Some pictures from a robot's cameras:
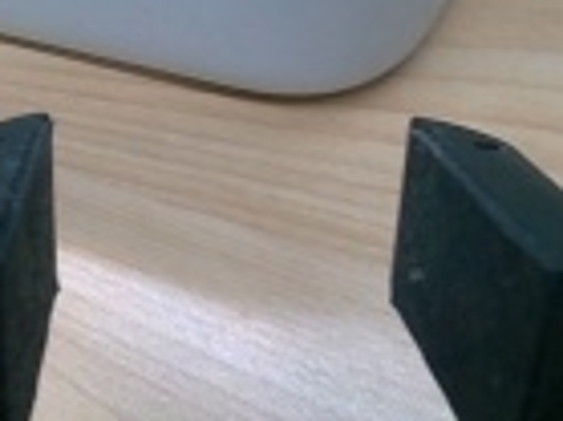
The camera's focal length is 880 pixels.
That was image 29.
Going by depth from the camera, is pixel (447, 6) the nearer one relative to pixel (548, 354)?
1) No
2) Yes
1
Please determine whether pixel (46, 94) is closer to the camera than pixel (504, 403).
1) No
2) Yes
1
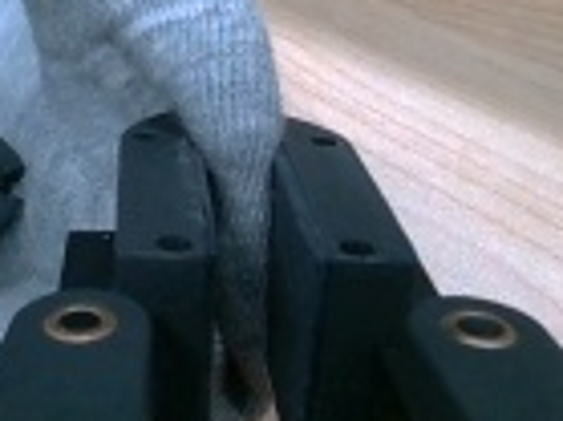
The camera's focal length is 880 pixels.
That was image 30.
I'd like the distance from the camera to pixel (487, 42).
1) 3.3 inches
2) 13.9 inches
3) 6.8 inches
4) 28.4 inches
3
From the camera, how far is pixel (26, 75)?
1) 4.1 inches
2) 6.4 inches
2
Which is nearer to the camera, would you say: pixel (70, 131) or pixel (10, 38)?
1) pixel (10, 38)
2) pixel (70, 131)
2
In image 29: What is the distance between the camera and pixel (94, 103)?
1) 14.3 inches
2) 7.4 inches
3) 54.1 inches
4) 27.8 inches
2
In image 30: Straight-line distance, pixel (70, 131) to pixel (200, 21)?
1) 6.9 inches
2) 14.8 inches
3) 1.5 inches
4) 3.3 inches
3
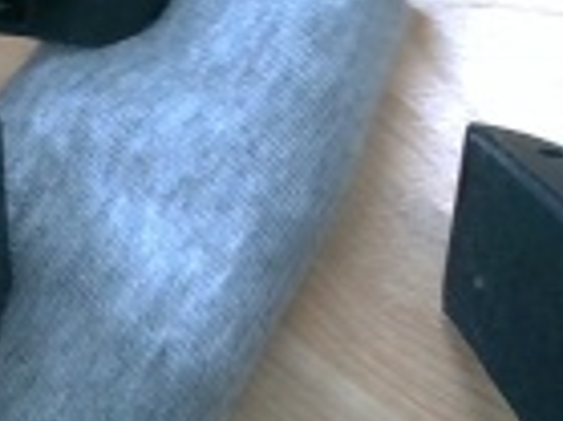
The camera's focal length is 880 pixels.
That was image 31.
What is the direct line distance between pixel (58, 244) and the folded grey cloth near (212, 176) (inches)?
0.7 inches
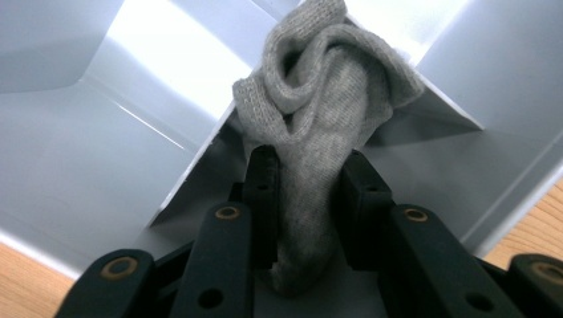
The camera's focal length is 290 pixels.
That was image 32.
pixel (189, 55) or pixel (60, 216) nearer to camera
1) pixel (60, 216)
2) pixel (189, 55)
1
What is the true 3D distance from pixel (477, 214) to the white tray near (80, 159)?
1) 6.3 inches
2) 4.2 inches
2
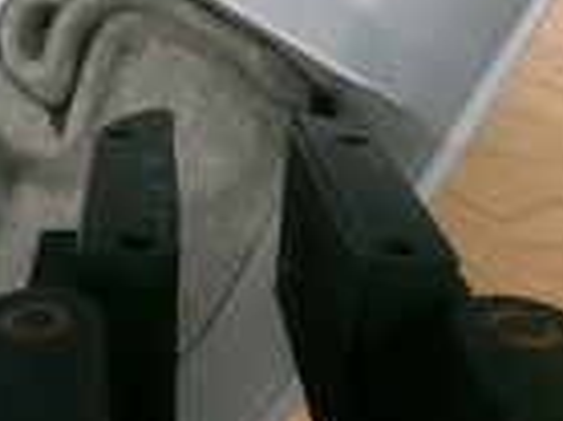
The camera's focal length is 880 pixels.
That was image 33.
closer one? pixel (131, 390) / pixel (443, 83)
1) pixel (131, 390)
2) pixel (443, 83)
1
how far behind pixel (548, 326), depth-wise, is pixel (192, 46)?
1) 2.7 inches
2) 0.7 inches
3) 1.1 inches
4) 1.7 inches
1
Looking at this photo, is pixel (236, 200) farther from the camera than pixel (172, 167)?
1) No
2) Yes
2
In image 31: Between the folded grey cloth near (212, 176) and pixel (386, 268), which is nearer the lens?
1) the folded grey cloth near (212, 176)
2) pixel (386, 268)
1
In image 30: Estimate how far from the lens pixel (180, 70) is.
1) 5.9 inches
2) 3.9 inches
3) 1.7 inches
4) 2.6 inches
2
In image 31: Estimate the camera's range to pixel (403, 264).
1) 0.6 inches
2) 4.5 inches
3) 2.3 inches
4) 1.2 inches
2
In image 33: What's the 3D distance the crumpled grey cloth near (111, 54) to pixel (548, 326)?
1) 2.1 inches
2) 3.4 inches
2
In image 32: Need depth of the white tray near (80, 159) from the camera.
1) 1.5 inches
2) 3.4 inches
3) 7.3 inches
2
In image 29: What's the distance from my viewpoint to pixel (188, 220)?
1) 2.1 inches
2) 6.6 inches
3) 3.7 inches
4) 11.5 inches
2
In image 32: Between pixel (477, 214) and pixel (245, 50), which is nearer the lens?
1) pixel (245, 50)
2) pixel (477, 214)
2
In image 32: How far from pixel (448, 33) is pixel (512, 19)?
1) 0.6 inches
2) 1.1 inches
2
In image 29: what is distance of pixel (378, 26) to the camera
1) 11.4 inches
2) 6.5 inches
2
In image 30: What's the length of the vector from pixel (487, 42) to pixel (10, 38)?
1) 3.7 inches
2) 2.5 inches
1
